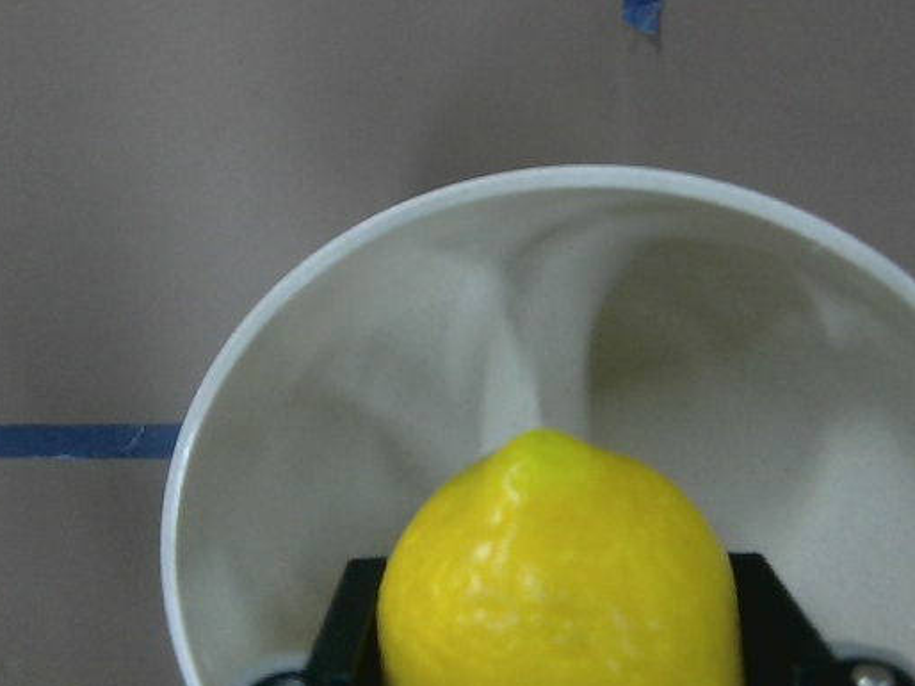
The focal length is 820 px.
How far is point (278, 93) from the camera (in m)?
0.199
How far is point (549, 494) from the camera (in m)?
0.137
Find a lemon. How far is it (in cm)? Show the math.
Position in the image: (556, 587)
Edges: (385, 577), (730, 577)
Apparent size = 730 - 385 = 345 px
Actual size ≈ 5.8 cm
Distance from the camera = focal length * actual size / apparent size = 820 * 5.8 / 345 = 13.8 cm
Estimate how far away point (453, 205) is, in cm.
15.0
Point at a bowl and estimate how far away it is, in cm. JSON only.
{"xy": [688, 323], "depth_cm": 19.7}
